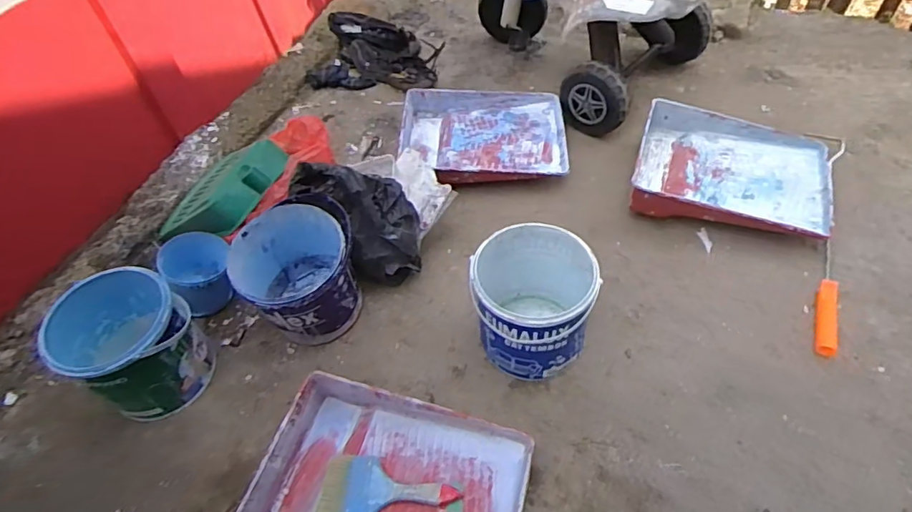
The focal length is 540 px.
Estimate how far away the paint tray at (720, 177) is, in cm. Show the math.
Edges: (637, 153), (833, 203)
Physical span ≈ 41.8 cm
Span in pixels = sqrt((833 - 637)^2 + (203 - 153)^2) = 202 px
Depth = focal length * physical span / span in pixels = 540 * 41.8 / 202 = 111.7 cm
